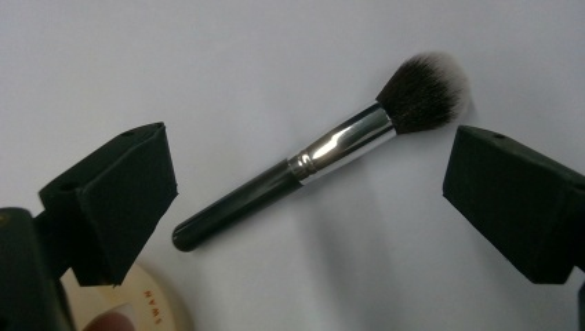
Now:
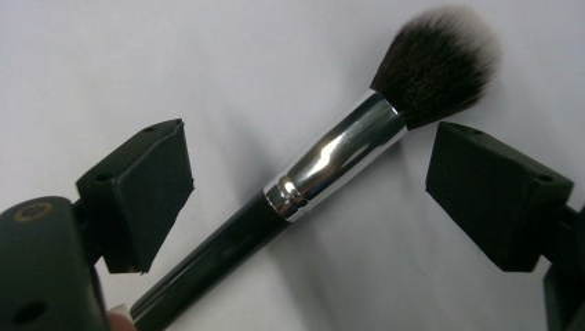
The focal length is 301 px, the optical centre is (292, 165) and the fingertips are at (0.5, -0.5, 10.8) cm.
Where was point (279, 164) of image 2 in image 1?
[300, 143]
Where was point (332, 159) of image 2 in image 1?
[340, 143]
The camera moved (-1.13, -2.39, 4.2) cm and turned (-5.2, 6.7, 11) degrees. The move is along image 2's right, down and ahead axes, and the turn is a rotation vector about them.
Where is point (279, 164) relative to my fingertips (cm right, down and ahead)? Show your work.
Match in image 1: (300, 143)
Lens distortion: small
Corrected for the turn = (300, 143) rotated by (5.2, -6.7, -11) degrees = (258, 118)
Shift in y = 118 - 164 = -46 px
Pixels from centre = 118 - 165 = -47 px
Depth = (focal length · move down - pixels from centre · move ahead) / shift = (301 · (-2.39) - (-47) · 4.2) / (-46) = (-719.39 - (-197.4)) / (-46) = -521.99 / (-46) = 11.3 cm
Right of the camera = (x - centre x) · depth / focal length = (279 - 292) · 11.3 / 301 = -0.5 cm
Down from the camera = (y - centre y) · depth / focal length = (164 - 165) · 11.3 / 301 = 0.0 cm
From the fingertips = (right, down, depth) - fingertips = (-0.5, 0.0, 11.3) - (0.5, -0.5, 10.8) = (-1.0, 0.5, 0.5) cm
Between the fingers? yes
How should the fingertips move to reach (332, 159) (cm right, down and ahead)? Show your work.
Match in image 1: (340, 143)
Lens distortion: small
Corrected for the turn = (340, 143) rotated by (5.2, -6.7, -11) degrees = (297, 110)
Shift in y = 110 - 159 = -49 px
Pixels from centre = 110 - 165 = -55 px
Depth = (focal length · move down - pixels from centre · move ahead) / shift = (301 · (-2.39) - (-55) · 4.2) / (-49) = (-719.39 - (-231)) / (-49) = -488.39 / (-49) = 10.0 cm
Right of the camera = (x - centre x) · depth / focal length = (332 - 292) · 10.0 / 301 = 1.3 cm
Down from the camera = (y - centre y) · depth / focal length = (159 - 165) · 10.0 / 301 = -0.2 cm
From the fingertips = (right, down, depth) - fingertips = (1.3, -0.2, 10.0) - (0.5, -0.5, 10.8) = (0.8, 0.3, -0.8) cm
Between the fingers? yes
